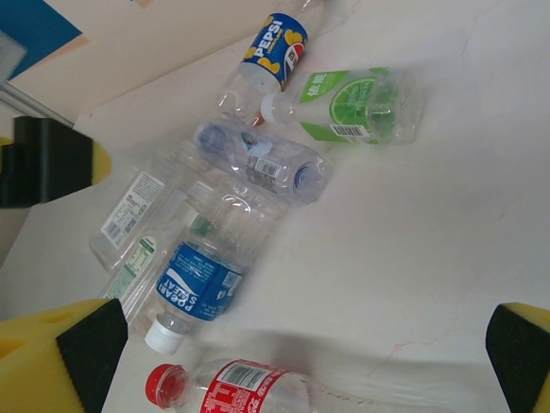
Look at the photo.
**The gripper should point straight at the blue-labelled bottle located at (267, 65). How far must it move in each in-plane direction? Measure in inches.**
left by 1.6 inches / up by 0.2 inches

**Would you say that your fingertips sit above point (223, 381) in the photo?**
yes

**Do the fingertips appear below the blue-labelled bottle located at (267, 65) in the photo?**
yes

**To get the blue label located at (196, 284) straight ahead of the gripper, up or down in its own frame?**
down

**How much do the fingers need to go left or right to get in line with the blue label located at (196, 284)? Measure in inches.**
left by 3.5 inches

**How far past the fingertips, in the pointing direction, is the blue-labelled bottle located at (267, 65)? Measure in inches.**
14.3 inches

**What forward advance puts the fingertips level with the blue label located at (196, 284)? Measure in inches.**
6.5 inches

